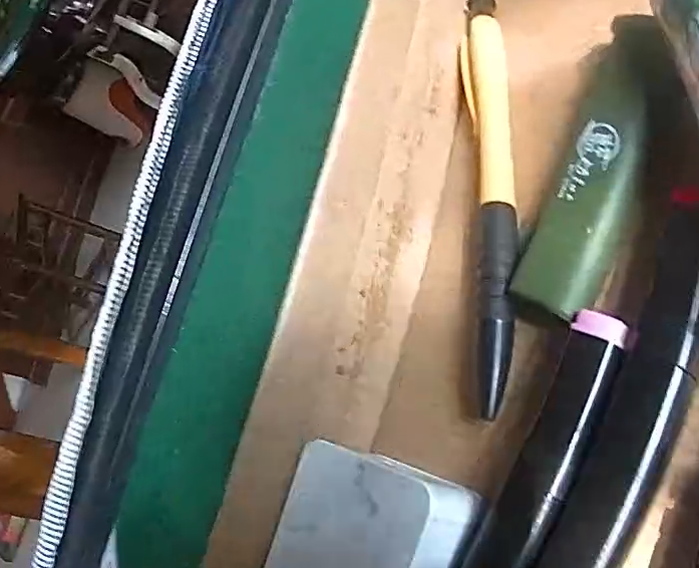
- Looking at this photo, what's the depth of point column 420, row 180?
[A] 0.698 m
[B] 0.352 m
[C] 0.178 m
[D] 0.090 m
- [C]
- How far is point column 257, row 494 to point column 661, row 296?
[A] 0.039 m
[B] 0.065 m
[C] 0.107 m
- [C]
- Can you tell me whether point column 257, row 494 or point column 262, row 64 is closer to the camera?
[A] point column 262, row 64
[B] point column 257, row 494
- [B]
- Using depth, how far is point column 474, row 215 from point column 420, row 180?
[A] 0.030 m
[B] 0.019 m
- [B]
- Depth check: which is nearer the camera, point column 474, row 215 or point column 46, row 149?
[A] point column 46, row 149
[B] point column 474, row 215
- [B]
- What's the distance to point column 322, row 87 from the camera position?
[A] 0.251 m
[B] 0.179 m
- [A]
- If you stretched a string from point column 46, row 149 straight to point column 262, row 64, how long would it be?
[A] 5.046 m
[B] 2.674 m
- [B]
